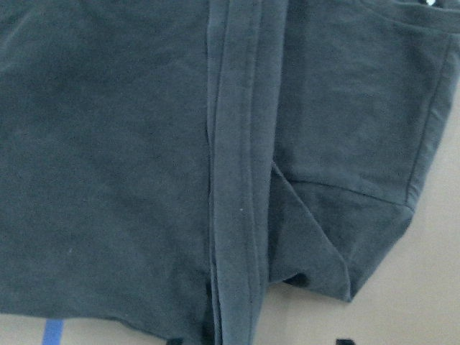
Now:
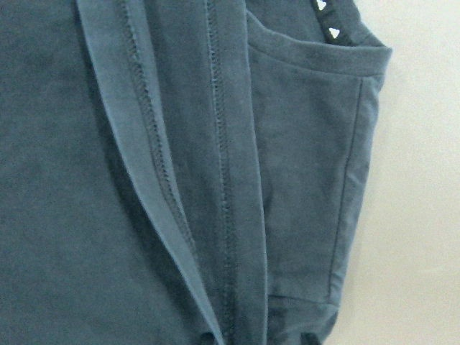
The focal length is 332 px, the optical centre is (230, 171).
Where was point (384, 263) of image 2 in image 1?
out of view
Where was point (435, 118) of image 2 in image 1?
out of view
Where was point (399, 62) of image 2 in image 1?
out of view
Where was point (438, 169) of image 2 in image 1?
out of view
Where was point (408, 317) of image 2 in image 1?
out of view
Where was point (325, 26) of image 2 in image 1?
out of view
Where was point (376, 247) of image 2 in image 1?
out of view
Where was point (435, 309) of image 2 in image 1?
out of view
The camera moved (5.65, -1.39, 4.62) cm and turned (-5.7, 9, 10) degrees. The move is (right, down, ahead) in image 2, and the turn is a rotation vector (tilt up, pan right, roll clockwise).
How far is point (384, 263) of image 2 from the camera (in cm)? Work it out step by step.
Same point in image 1: out of view, so can't triangulate
Depth ≈ 19.3 cm
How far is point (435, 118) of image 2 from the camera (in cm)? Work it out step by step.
Same point in image 1: out of view, so can't triangulate
Depth ≈ 20.8 cm
